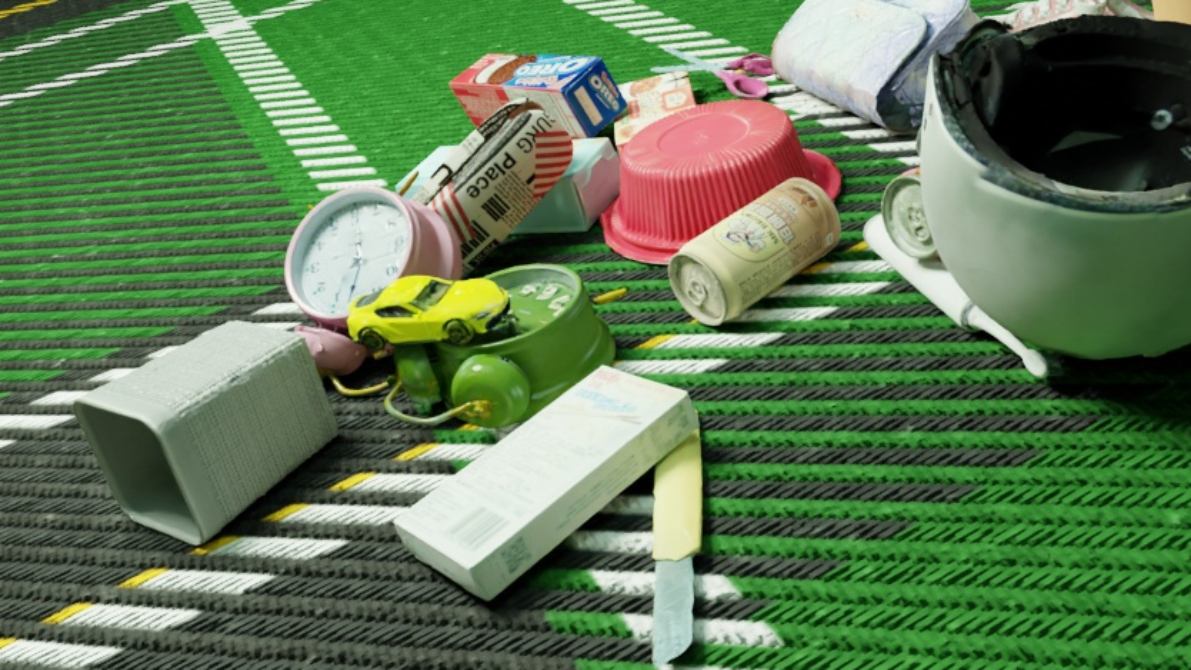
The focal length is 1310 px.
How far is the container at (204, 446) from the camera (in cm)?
80.8
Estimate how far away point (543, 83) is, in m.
1.201
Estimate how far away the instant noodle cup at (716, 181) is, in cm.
101.5
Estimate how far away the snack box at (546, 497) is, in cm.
72.7
